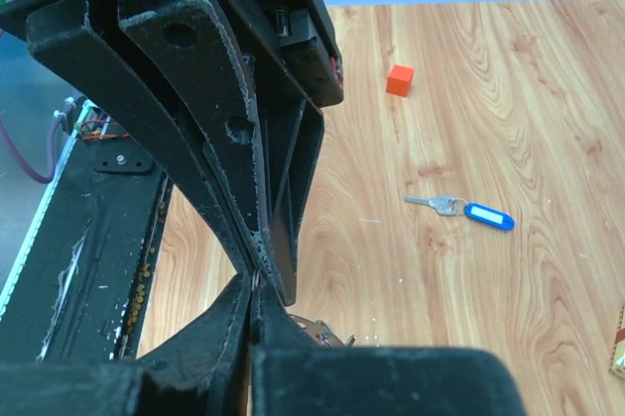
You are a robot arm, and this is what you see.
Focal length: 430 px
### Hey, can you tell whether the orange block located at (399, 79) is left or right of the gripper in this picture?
right

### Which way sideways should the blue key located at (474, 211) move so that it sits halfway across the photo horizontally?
left

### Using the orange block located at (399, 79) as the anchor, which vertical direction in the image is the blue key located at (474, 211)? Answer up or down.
down

